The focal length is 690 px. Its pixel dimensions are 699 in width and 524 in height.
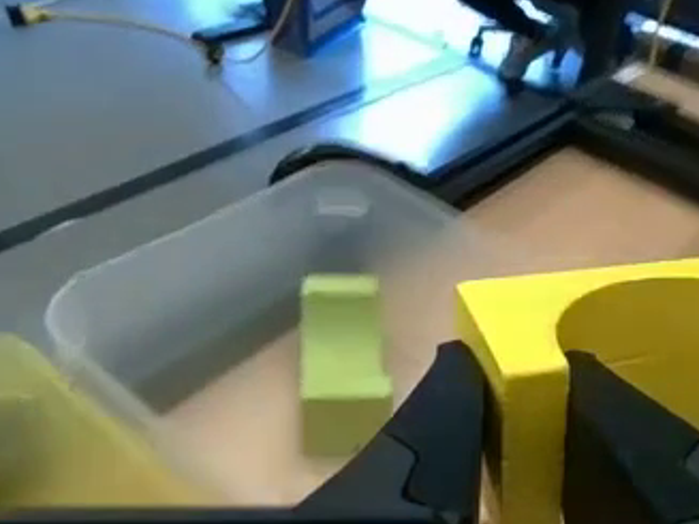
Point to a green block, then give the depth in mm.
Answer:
(338, 360), 241 mm

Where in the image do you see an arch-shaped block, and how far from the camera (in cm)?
(682, 383), 11.4 cm

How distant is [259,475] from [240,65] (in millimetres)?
2520

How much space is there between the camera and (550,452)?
0.09 metres

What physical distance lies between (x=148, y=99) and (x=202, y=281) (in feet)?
7.34

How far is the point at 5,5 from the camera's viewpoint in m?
2.83

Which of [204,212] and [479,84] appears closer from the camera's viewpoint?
[204,212]

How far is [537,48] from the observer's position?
8.199 ft

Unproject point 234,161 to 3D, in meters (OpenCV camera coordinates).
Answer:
(-0.327, -0.292, 2.070)

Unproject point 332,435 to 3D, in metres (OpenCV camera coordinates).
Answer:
(-0.005, 0.058, 0.233)

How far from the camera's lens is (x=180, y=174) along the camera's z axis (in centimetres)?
199.9

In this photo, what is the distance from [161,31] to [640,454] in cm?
295.0

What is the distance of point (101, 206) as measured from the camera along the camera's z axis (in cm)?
185.8

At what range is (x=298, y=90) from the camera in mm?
2458

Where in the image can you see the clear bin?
[206, 306]

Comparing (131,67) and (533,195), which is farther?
(131,67)

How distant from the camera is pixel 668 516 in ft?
0.19

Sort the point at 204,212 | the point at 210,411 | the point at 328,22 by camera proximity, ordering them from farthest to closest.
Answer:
1. the point at 328,22
2. the point at 204,212
3. the point at 210,411

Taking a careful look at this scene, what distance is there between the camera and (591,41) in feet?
6.57

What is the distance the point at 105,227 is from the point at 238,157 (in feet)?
1.53
